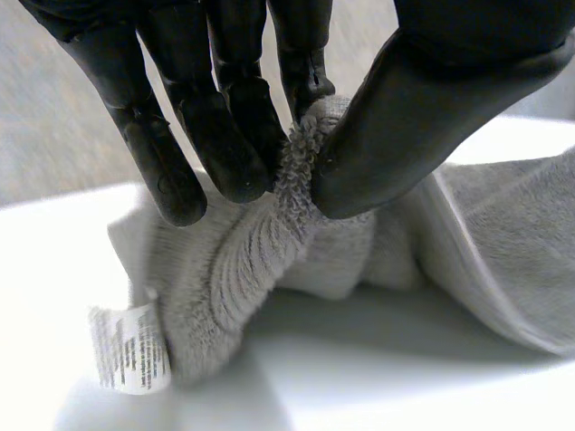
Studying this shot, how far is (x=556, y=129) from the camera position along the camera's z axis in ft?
2.365

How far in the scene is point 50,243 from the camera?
1.362ft

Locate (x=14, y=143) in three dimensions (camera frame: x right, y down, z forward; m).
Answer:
(-0.412, -0.109, 0.534)

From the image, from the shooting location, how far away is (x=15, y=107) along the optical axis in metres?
0.521

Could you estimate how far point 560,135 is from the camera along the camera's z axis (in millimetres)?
669

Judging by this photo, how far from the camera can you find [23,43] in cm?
50.2

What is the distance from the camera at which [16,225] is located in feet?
1.552

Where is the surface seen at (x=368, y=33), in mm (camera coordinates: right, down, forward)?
(167, -376, 735)

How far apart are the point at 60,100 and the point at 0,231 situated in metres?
0.216

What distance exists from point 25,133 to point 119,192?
0.515 feet

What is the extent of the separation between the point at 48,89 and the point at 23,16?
0.311 feet

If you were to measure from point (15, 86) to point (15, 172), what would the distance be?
12.8 cm

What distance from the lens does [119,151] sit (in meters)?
0.600

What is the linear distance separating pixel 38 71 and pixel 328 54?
49.8 centimetres

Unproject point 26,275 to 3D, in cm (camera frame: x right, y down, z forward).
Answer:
(-25.9, 6.0, 34.9)

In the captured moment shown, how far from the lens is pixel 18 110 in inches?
20.62

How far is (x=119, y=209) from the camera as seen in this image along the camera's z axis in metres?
0.504
